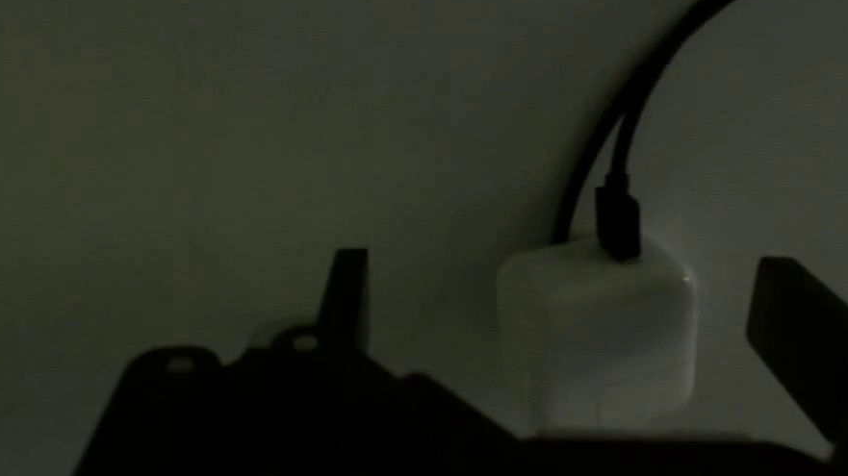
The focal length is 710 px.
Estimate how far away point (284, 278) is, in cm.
19.0
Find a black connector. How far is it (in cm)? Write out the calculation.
Pixel: (616, 208)
Edge pixels: (615, 174), (621, 261)
Span in pixels = √((621 − 615)² + (261 − 174)²) = 87 px
True span ≈ 2.1 cm
Distance = focal length × true span ÷ span in pixels = 710 × 2.1 ÷ 87 = 17.1 cm
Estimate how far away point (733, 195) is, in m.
0.194
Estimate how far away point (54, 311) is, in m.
0.188
